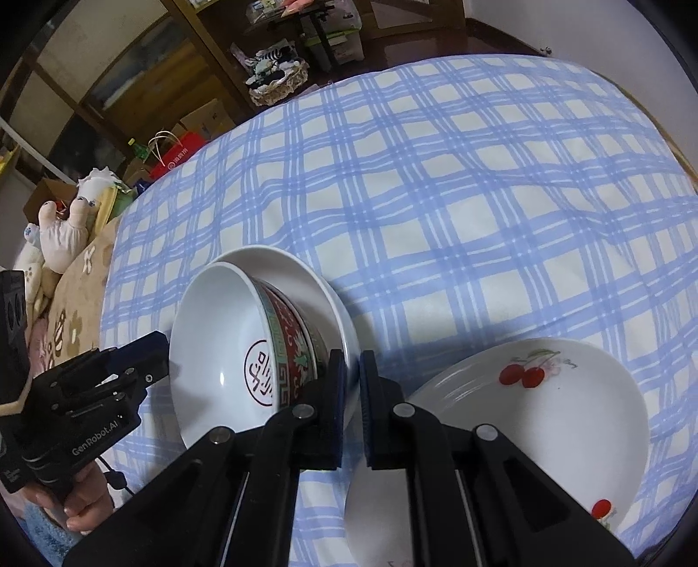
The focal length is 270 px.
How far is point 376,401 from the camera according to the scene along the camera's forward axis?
0.292ft

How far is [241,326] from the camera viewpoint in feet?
0.537

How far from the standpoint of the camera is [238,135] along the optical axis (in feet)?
0.948

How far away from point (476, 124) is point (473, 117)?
0.013 meters

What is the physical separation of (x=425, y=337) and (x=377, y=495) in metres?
0.098

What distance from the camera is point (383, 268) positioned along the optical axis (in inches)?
6.82

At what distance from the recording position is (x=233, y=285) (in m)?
0.146

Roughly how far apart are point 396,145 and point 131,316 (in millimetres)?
359

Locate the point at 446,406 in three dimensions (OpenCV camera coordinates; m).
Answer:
(0.052, 0.061, 0.125)

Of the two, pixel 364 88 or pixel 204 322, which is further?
pixel 364 88

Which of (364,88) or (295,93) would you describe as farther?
(295,93)

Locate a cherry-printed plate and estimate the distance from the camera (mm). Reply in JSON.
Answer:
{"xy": [545, 415], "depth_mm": 112}

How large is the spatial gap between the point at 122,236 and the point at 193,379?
13.99 inches

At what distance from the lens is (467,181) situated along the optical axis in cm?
17.3

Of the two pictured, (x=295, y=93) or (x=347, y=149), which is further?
(x=295, y=93)

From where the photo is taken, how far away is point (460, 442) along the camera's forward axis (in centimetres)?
6.8

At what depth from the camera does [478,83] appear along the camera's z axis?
210mm

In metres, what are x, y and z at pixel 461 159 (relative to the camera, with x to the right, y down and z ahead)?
(0.092, -0.105, 0.186)
